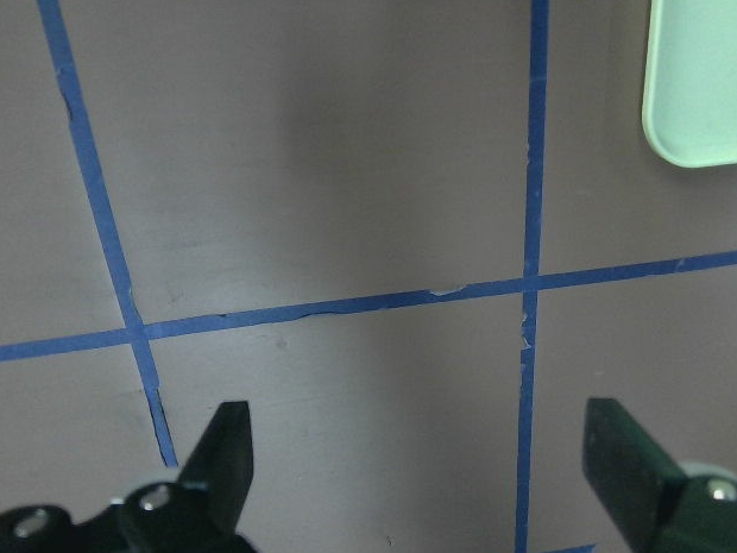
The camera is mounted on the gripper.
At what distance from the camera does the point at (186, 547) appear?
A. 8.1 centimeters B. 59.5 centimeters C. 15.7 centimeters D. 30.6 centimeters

A.

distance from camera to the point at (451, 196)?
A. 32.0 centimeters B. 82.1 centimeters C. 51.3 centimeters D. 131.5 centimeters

A.

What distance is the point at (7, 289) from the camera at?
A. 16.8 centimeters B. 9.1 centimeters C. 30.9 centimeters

C.

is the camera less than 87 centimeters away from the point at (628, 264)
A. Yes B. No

A.

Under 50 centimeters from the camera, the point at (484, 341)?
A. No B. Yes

B.

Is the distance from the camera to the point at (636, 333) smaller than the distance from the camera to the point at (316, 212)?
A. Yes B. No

B.

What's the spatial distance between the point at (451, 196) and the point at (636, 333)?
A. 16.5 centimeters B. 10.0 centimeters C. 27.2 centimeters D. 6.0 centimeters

A.

